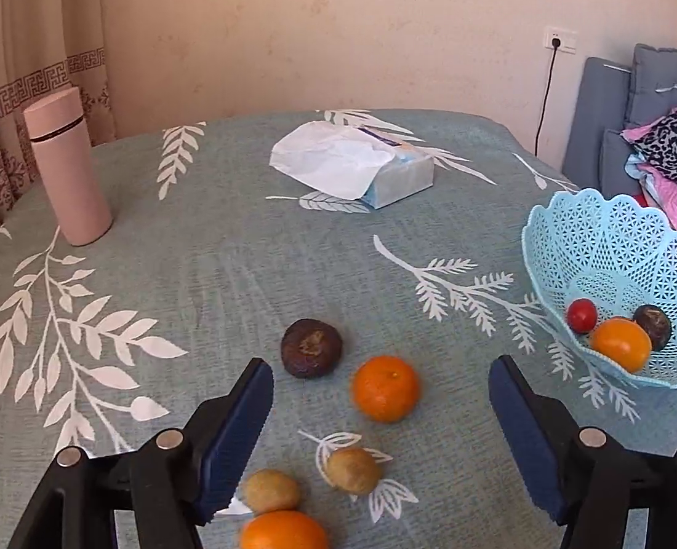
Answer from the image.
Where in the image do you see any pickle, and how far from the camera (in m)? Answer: I can't find the pickle in this picture.
Can you tell how far the wrinkled dark fruit at (312, 348) is from the camera? Answer: Maybe 0.236 m.
